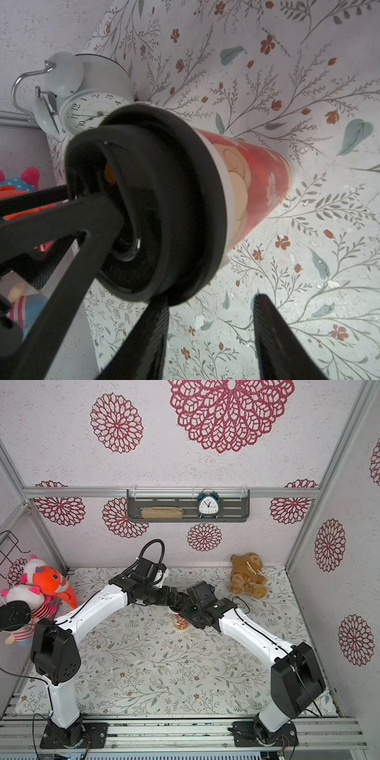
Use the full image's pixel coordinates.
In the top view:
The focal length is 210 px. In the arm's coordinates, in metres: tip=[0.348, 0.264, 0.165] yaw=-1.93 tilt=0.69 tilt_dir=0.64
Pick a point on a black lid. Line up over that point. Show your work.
Black lid: at (189, 171)
Going straight down, the gripper lands at: (299, 222)
Error right in the picture ≈ -0.004 m
Error up in the picture ≈ 0.056 m
Picture right, in the arm's axes = (cos(yaw), sin(yaw)) = (cos(-1.93), sin(-1.93)) = (-0.352, -0.936)
Picture up, in the arm's axes = (-sin(yaw), cos(yaw)) = (0.936, -0.352)
Move = error right × picture right + error up × picture up = -0.004 × (-0.352, -0.936) + 0.056 × (0.936, -0.352) = (0.054, -0.016) m
Target = tip + move = (0.348, 0.264) + (0.054, -0.016) = (0.402, 0.248) m
Distance to move = √(0.054² + (-0.016)²) = 0.056 m
Lined up to begin with (within 0.02 m)? 0.056 ≥ 0.02, so no
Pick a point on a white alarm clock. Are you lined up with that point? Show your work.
White alarm clock: at (93, 105)
Going straight down, the gripper lands at: (299, 222)
Error right in the picture ≈ -0.257 m
Error up in the picture ≈ 0.129 m
Picture right, in the arm's axes = (cos(yaw), sin(yaw)) = (cos(-1.93), sin(-1.93)) = (-0.352, -0.936)
Picture up, in the arm's axes = (-sin(yaw), cos(yaw)) = (0.936, -0.352)
Move = error right × picture right + error up × picture up = -0.257 × (-0.352, -0.936) + 0.129 × (0.936, -0.352) = (0.211, 0.195) m
Target = tip + move = (0.348, 0.264) + (0.211, 0.195) = (0.559, 0.459) m
Distance to move = √(0.211² + 0.195²) = 0.287 m
Lined up (within 0.02 m)? 0.287 ≥ 0.02, so no
